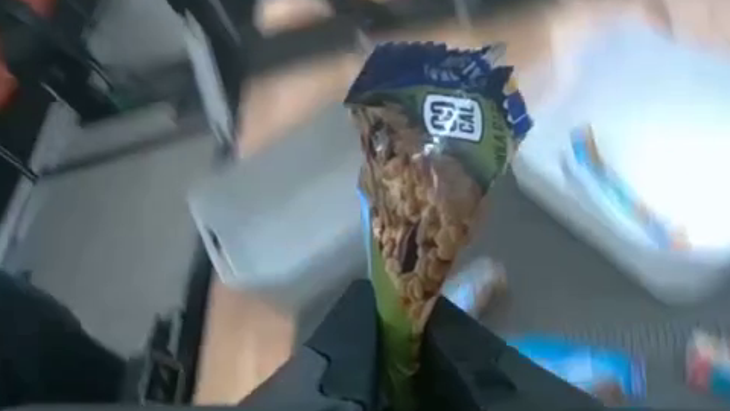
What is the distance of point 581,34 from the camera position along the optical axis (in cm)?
53.0

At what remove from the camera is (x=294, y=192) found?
517 millimetres

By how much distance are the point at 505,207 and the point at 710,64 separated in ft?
0.590

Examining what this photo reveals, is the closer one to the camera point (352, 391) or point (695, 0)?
point (352, 391)

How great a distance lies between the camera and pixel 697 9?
49.5 centimetres

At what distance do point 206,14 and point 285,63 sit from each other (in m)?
0.115

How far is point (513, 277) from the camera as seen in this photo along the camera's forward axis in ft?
1.326

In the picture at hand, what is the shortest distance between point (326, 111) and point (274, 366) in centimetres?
24.3

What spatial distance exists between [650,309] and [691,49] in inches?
7.65

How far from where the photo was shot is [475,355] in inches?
2.75

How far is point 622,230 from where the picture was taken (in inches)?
13.91

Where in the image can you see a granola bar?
(428, 184)

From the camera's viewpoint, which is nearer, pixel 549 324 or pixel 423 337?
pixel 423 337

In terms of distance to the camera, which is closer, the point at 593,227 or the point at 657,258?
the point at 657,258

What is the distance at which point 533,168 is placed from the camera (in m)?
0.399

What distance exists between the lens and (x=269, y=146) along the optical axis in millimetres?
476

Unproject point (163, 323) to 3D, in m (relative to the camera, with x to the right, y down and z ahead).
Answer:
(-0.196, 0.114, 0.464)

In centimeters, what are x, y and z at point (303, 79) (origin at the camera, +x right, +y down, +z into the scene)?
(-8.1, -16.4, 64.9)
